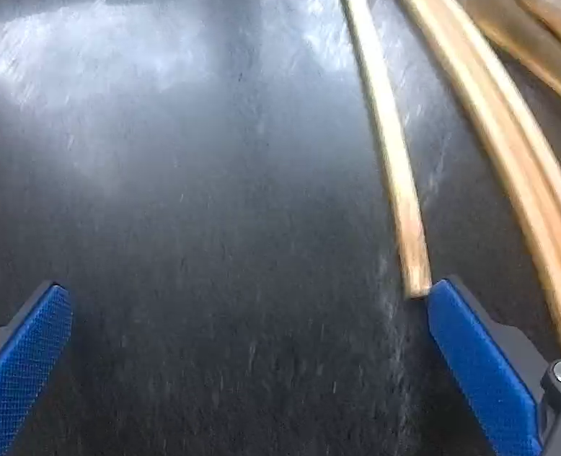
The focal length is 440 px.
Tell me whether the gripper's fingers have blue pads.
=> Yes, both visible gripper fingers have blue textured pads.
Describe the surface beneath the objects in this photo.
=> It is a dark, nearly black surface with scuffs and a dull sheen.
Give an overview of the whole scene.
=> A gripper with two blue-padded fingers is held over a dark, scuffed surface. A thin, light tan strip ends near the right finger, and more long, tan or brownish pieces curve along the right side. Most of the left and middle of the surface is bare.
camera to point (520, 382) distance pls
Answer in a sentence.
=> It's 75 millimeters away.
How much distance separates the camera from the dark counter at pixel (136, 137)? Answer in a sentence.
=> Its depth is about 149 millimeters.
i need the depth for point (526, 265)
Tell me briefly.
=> Estimated at 138 millimeters.
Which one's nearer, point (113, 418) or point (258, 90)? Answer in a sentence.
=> Pretty sure it's point (113, 418).
